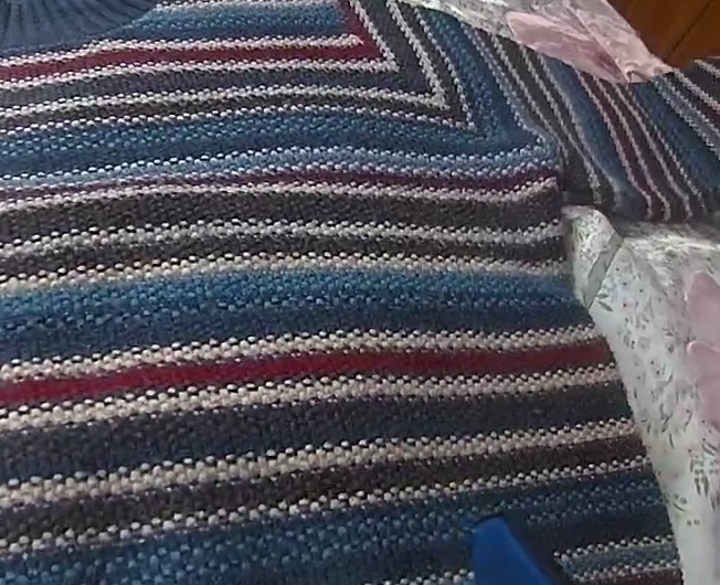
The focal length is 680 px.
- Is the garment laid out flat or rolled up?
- The garment is laid out flat.
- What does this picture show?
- The picture shows a striped knitted sweater lying on a pale floral fabric.
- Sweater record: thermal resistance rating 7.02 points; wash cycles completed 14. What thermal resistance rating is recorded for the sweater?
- 7.02 points
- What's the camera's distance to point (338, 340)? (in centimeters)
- 26.7 cm
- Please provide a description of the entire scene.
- A knitted garment with horizontal stripes in blue, dark grey, cream and dark red lies spread across most of the view. Beneath it is a pale fabric with a floral pattern and pink areas, and a brown surface is visible in the upper right corner. A blue pointed object protrudes into view at the bottom edge.
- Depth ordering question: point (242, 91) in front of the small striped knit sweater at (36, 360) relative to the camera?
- nope
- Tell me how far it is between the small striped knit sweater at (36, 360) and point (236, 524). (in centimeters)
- 9.0 cm
